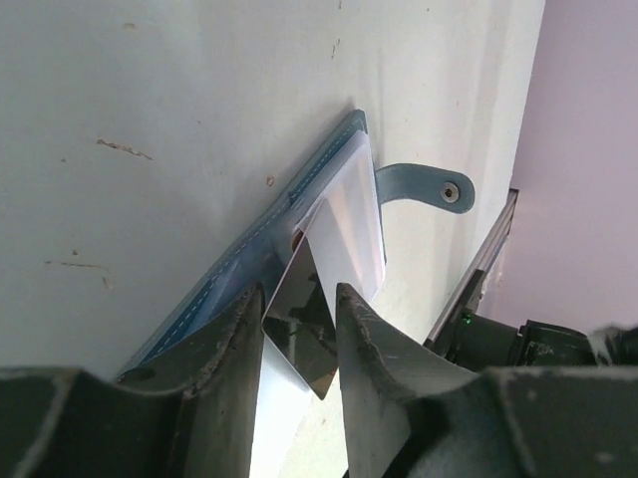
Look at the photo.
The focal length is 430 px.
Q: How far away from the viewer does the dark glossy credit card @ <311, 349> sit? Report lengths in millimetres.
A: 182 millimetres
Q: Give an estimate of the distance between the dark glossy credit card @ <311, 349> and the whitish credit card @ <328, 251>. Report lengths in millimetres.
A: 44 millimetres
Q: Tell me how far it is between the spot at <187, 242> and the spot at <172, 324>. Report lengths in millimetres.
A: 25 millimetres
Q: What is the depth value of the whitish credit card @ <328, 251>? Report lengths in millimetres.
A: 171 millimetres
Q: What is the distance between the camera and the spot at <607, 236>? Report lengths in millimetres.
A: 665 millimetres
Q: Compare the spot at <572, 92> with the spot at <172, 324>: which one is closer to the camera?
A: the spot at <172, 324>
